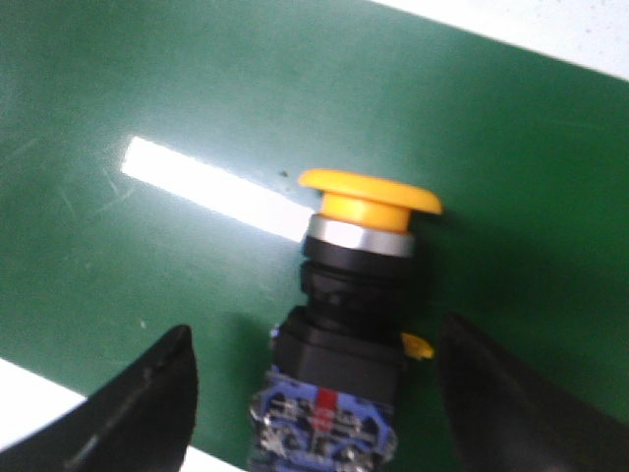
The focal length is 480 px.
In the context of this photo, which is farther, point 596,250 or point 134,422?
point 596,250

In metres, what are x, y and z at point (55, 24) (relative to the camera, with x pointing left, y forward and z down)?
(0.084, 0.161, -0.066)

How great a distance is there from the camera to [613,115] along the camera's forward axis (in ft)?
0.460

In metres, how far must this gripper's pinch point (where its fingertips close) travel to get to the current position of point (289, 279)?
0.037

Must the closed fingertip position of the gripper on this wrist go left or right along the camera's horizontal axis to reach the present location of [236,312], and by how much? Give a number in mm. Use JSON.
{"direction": "left", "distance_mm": 26}

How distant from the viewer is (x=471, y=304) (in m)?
0.143

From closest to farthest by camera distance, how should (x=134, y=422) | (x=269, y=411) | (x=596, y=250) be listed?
1. (x=134, y=422)
2. (x=269, y=411)
3. (x=596, y=250)

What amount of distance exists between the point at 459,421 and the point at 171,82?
12.7 centimetres

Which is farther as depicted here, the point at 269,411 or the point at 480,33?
the point at 480,33

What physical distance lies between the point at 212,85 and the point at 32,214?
72mm

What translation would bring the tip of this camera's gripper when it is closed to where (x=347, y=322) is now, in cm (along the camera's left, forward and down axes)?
(-0.6, -0.2, -0.9)

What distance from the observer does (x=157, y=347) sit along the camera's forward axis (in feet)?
0.329

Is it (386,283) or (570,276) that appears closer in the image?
(386,283)

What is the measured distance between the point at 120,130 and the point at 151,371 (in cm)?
9.4

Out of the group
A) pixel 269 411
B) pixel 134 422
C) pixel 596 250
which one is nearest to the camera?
pixel 134 422

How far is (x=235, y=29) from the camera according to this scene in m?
0.154

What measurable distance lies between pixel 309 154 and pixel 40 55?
3.77 inches

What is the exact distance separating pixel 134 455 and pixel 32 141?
12.1 centimetres

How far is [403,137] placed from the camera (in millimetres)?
147

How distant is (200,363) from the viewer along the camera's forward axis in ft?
0.493

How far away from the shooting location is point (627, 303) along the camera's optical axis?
0.138 meters

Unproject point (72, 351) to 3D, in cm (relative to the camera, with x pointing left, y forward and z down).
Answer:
(7.6, 15.5, 4.0)

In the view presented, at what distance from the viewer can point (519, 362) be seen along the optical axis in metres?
0.090

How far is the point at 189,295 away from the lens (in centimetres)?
15.2

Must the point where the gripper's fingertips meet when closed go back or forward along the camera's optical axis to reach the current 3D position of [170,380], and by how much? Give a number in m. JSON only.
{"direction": "back", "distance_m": 0.021}

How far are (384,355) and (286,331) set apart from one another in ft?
0.081

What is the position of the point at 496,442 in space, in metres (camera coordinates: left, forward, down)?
(-0.032, 0.085, 0.038)
